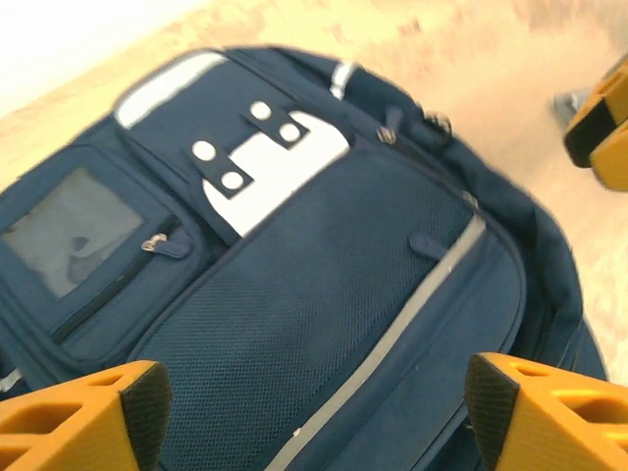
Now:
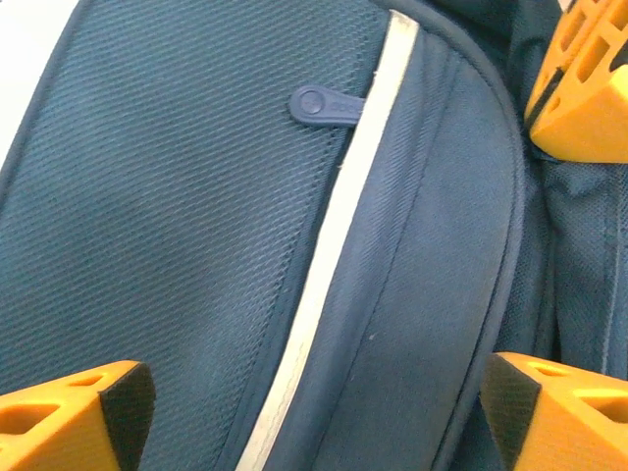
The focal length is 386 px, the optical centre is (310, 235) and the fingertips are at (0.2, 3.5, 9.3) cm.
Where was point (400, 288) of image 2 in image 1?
[440, 349]
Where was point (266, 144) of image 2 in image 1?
[389, 255]
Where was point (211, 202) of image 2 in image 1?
[349, 277]
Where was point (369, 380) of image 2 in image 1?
[408, 390]
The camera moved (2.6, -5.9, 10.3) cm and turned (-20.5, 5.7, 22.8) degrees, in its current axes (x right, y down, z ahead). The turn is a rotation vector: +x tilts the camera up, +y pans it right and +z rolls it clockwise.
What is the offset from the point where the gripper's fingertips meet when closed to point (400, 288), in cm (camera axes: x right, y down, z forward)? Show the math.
In image 1: (440, 349)
Lens distortion: small
With the camera's turn undone = (440, 349) rotated by (20.5, -5.7, -22.8) degrees = (403, 161)
Parallax in y = 161 - 288 = -127 px
Pixels from centre = 161 - 235 = -74 px
Depth = (focal length × move down - pixels from centre × move ahead) / parallax = (386 × (-5.9) - (-74) × 10.3) / (-127) = (-2277.4 - (-762.2)) / (-127) = -1515.2 / (-127) = 11.9 cm
Right of the camera = (x - centre x) × depth / focal length = (400 - 310) × 11.9 / 386 = 2.8 cm
Down from the camera = (y - centre y) × depth / focal length = (288 - 235) × 11.9 / 386 = 1.6 cm
From the fingertips = (right, down, depth) - fingertips = (2.8, 1.6, 11.9) - (0.2, 3.5, 9.3) = (2.6, -1.9, 2.6) cm
Would the fingertips close on that exact spot? no
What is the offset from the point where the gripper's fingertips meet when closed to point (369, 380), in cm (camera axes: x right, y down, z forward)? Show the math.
In image 1: (408, 390)
Lens distortion: small
With the camera's turn undone = (408, 390) rotated by (20.5, -5.7, -22.8) degrees = (386, 208)
Parallax in y = 208 - 380 = -172 px
Pixels from centre = 208 - 235 = -27 px
Depth = (focal length × move down - pixels from centre × move ahead) / parallax = (386 × (-5.9) - (-27) × 10.3) / (-172) = (-2277.4 - (-278.1)) / (-172) = -1999.3 / (-172) = 11.6 cm
Right of the camera = (x - centre x) × depth / focal length = (369 - 310) × 11.6 / 386 = 1.8 cm
Down from the camera = (y - centre y) × depth / focal length = (380 - 235) × 11.6 / 386 = 4.4 cm
From the fingertips = (right, down, depth) - fingertips = (1.8, 4.4, 11.6) - (0.2, 3.5, 9.3) = (1.6, 0.9, 2.3) cm
Would the fingertips close on that exact spot? no
